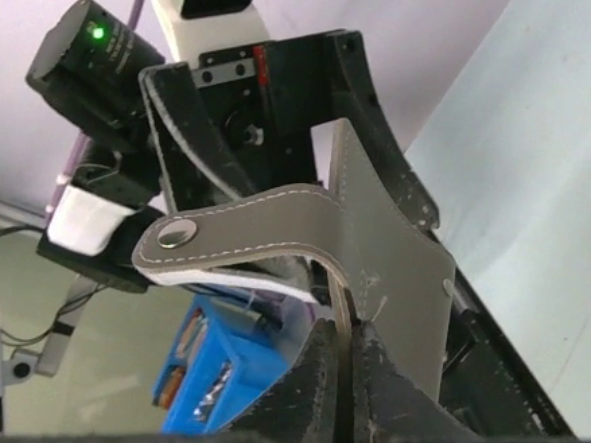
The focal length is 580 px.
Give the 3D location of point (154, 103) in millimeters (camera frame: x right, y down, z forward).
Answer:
(-64, -54, 276)

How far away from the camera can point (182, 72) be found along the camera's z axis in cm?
27.9

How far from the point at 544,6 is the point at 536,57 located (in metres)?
0.07

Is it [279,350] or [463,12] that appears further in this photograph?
[279,350]

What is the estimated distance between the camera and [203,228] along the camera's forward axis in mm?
146

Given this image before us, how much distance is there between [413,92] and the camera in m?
0.84

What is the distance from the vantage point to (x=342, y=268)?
0.13 metres

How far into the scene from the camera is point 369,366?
0.334ft

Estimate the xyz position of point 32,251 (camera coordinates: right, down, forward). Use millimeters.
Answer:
(-381, 45, 884)

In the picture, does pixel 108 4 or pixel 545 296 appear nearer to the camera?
pixel 545 296

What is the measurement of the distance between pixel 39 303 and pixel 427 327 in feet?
2.83

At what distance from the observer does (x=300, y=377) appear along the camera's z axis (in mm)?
98

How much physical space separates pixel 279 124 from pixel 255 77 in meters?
0.03

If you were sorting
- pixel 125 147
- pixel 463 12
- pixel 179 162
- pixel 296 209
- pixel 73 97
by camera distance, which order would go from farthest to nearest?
pixel 463 12 > pixel 125 147 > pixel 73 97 > pixel 179 162 > pixel 296 209

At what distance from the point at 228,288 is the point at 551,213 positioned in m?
0.56

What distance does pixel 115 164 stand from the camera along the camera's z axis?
1.309ft

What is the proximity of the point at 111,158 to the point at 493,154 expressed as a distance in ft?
1.41

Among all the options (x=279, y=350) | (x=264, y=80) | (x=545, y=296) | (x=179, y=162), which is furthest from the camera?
(x=279, y=350)

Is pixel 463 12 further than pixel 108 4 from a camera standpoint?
Yes

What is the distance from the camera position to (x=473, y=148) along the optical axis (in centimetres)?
68.3

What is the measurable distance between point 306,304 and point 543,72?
48.1 centimetres

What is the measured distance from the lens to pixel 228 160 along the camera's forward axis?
0.27 m

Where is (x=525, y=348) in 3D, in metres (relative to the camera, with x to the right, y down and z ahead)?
(0.207, 0.114, 0.497)
